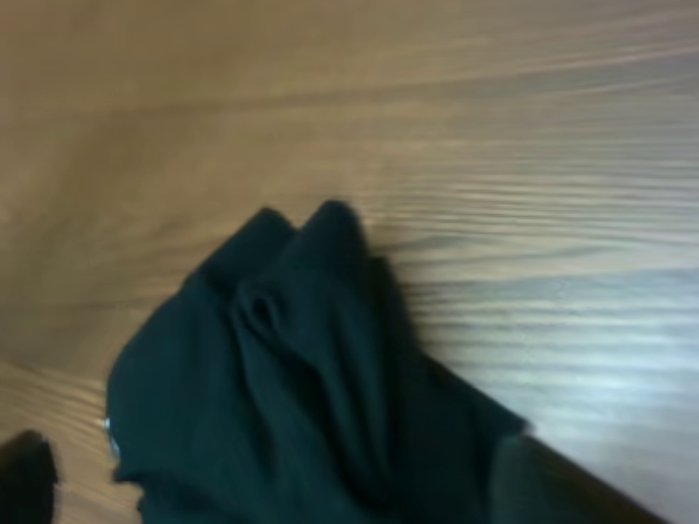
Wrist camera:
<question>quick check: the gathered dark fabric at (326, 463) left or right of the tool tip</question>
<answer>right</answer>
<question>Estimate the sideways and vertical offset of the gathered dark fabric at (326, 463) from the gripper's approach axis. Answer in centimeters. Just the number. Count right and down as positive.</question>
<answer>(1.9, 9.2)</answer>
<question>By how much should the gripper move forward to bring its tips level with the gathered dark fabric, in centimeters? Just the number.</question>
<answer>9.4</answer>
